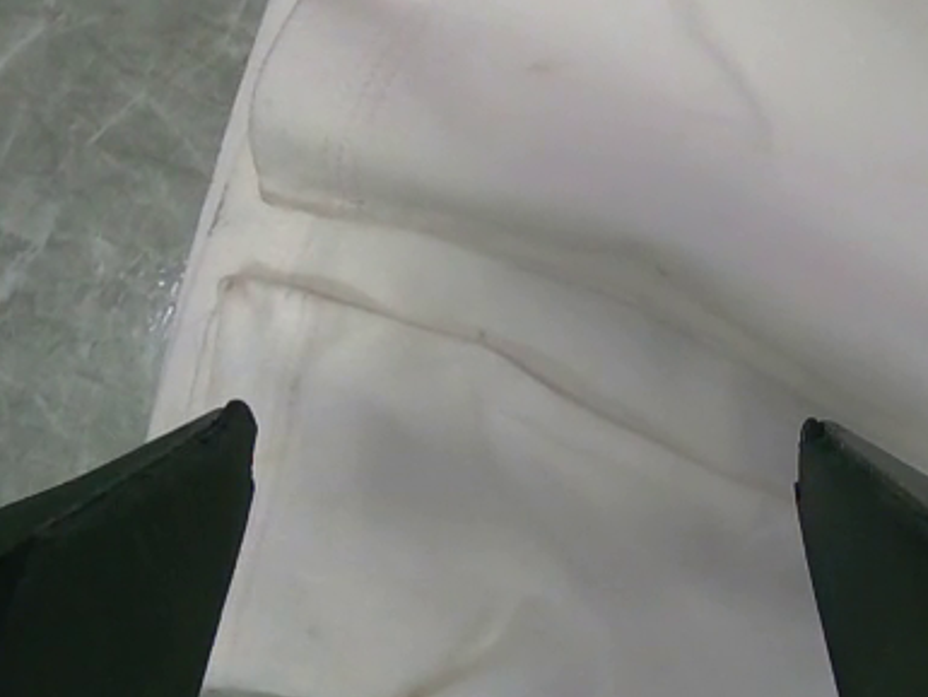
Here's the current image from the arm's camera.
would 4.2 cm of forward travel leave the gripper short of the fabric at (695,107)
Yes.

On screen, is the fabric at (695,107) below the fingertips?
No.

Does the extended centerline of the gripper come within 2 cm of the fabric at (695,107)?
No.

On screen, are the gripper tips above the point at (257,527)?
Yes.

